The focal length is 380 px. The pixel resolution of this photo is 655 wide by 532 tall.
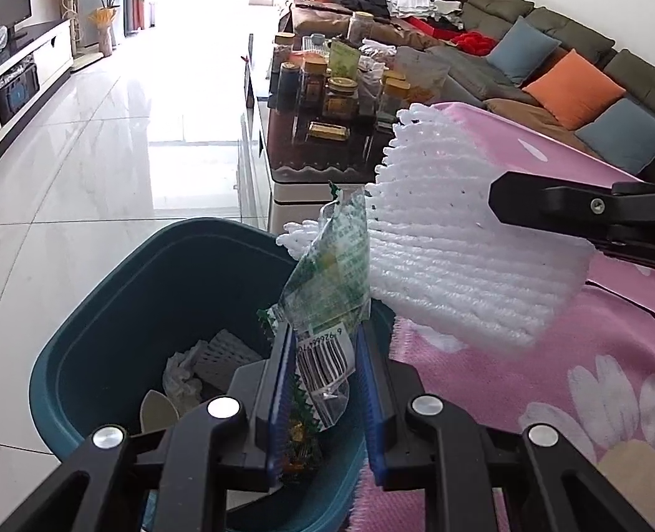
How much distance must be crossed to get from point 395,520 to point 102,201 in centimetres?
140.4

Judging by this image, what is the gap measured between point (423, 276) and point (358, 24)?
1.710 meters

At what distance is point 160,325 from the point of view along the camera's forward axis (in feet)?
0.905

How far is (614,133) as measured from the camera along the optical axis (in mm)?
1243

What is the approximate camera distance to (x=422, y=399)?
8.0cm

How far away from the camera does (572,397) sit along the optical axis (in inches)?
6.38

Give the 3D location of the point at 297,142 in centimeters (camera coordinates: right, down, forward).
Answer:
(-7.5, -30.7, 92.0)

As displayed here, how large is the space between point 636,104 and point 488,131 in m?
1.613

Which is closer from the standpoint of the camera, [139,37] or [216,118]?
[216,118]

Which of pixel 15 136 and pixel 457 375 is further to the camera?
pixel 15 136

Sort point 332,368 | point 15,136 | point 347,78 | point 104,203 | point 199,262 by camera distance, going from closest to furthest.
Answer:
point 332,368 < point 199,262 < point 347,78 < point 104,203 < point 15,136

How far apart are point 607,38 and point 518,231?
2.287 metres

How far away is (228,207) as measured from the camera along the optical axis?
1305 millimetres

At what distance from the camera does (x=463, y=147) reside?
14.6 centimetres

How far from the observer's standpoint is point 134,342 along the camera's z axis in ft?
0.836

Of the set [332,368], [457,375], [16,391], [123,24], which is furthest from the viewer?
[123,24]

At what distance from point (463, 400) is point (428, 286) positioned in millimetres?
59

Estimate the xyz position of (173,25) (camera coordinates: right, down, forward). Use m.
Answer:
(-1.436, -2.192, 2.830)

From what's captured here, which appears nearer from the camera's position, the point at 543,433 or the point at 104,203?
the point at 543,433

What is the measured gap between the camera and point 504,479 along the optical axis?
0.064 m

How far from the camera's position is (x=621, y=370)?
17.9 centimetres

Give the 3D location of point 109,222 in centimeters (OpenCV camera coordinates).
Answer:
(-73.2, -13.3, 113.7)
